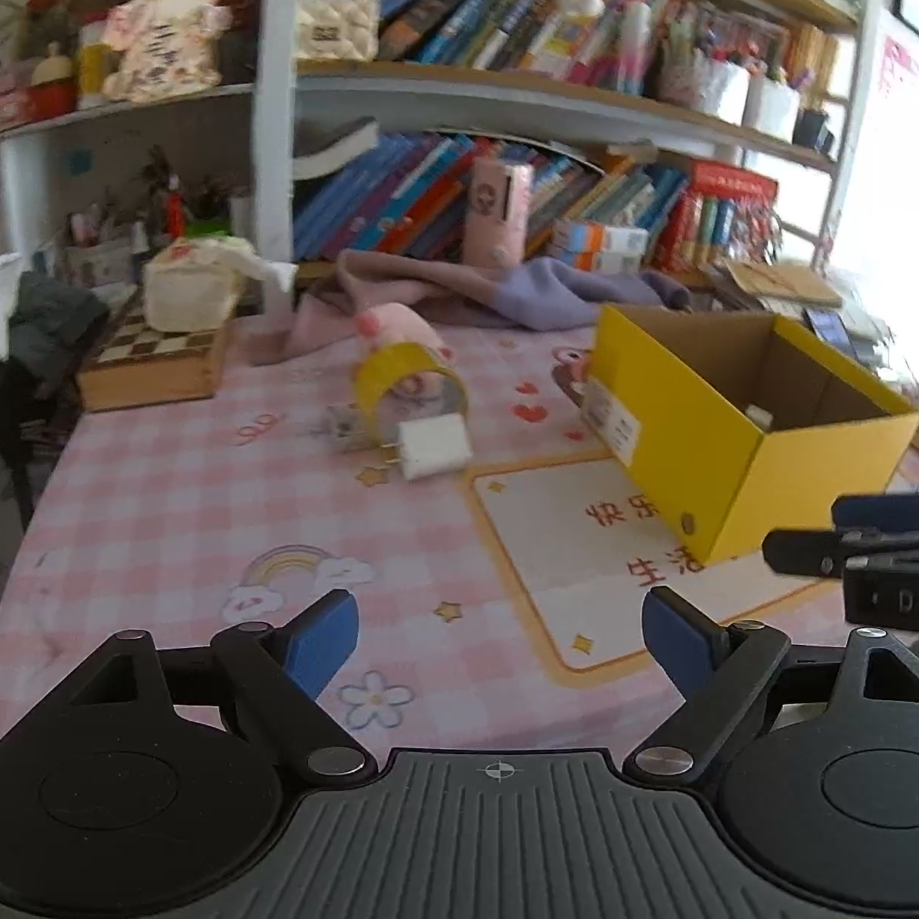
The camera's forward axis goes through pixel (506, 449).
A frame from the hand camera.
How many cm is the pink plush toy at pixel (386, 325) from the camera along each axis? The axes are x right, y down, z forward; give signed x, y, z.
(-10.8, -12.7, 50.1)
